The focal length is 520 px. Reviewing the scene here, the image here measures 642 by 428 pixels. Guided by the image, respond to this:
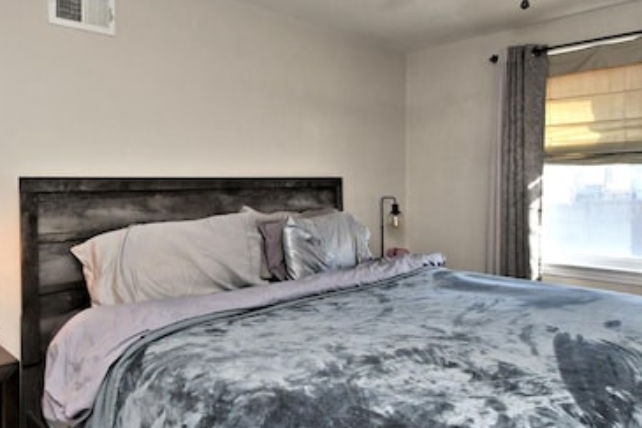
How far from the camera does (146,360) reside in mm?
1578

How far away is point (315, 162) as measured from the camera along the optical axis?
3565 mm

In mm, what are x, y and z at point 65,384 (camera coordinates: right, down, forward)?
(-846, 563, 1736)

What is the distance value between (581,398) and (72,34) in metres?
2.42

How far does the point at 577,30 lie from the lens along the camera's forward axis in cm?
337

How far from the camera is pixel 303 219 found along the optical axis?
9.31ft

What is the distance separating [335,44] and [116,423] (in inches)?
113

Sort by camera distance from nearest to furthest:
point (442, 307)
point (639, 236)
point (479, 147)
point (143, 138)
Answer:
point (442, 307) < point (143, 138) < point (639, 236) < point (479, 147)

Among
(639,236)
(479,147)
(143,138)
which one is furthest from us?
(479,147)

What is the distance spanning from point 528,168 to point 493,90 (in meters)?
0.64

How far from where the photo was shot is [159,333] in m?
1.71

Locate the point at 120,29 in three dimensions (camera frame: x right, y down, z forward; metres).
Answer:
(-0.99, -0.91, 2.51)

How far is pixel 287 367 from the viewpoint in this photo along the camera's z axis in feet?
4.58

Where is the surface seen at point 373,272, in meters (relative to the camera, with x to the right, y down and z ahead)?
(0.26, 0.29, 2.61)

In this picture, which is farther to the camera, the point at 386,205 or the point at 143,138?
the point at 386,205

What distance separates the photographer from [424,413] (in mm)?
1113

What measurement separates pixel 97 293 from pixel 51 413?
514 millimetres

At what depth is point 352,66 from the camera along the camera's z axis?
380cm

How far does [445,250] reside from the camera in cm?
411

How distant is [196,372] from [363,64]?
2.99m

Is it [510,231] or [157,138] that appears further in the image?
[510,231]

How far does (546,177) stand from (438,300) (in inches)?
73.0
